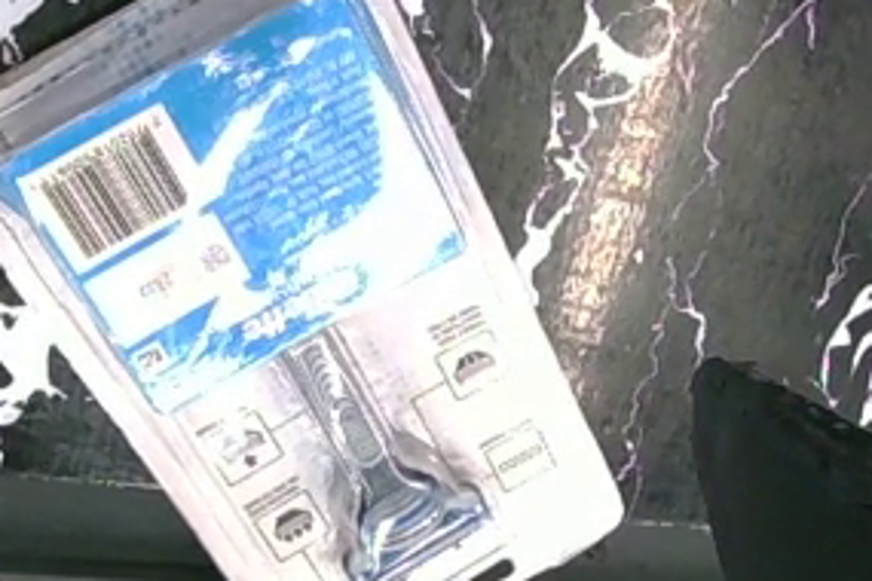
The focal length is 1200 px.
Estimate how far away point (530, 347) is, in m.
0.313
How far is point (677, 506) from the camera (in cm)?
35.0
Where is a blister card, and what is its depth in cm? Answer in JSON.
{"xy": [227, 178], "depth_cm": 25.5}
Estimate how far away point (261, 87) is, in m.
0.249
